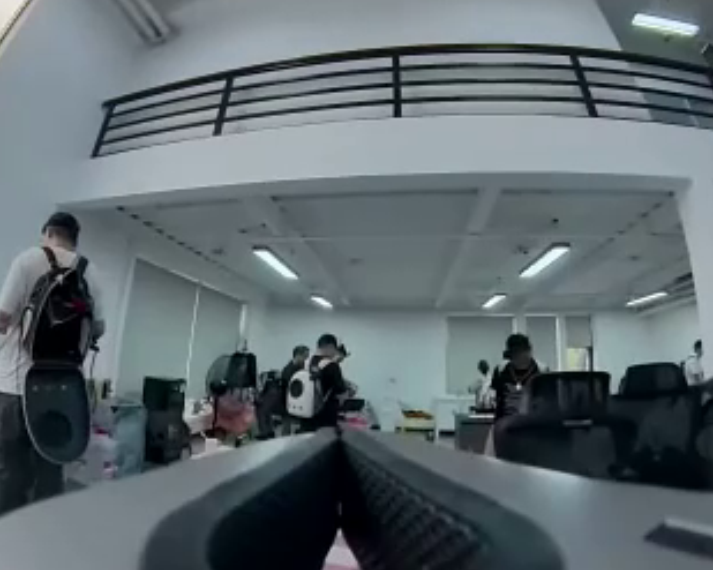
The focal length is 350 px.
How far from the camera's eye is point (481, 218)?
2976mm

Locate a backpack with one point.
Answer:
(49, 349)

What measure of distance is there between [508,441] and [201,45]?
170.32 inches

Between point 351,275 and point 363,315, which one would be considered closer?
point 351,275

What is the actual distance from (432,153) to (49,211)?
3392 millimetres

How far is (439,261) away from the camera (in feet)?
15.129

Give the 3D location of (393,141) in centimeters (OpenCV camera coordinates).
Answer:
(25.5, -95.1, 220.1)

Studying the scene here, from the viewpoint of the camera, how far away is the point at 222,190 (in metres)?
2.438

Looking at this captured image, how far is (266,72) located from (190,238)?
248.1cm

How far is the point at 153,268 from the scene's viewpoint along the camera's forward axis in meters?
4.178

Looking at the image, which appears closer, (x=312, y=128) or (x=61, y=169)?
(x=312, y=128)

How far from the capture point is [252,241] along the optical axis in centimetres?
421.6

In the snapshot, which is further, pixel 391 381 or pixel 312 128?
pixel 391 381

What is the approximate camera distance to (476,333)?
21.848 feet

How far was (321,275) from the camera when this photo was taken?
5.334m

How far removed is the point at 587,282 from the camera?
516.7 centimetres

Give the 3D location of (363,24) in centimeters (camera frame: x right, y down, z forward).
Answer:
(10.0, -244.2, 276.4)

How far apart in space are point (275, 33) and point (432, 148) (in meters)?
2.219
